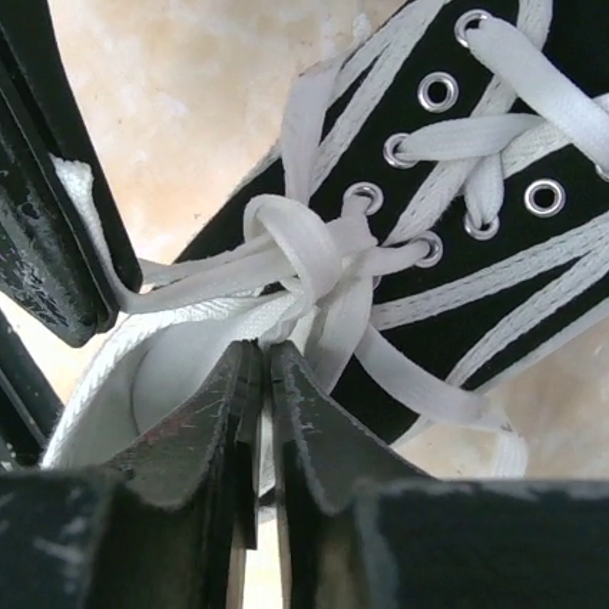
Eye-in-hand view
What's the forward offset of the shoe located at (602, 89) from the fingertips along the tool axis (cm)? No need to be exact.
Roughly 3 cm
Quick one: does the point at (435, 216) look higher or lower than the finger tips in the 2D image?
Higher
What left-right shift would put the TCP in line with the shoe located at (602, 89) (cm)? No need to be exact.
7 cm to the right
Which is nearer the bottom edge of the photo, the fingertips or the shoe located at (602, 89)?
The fingertips
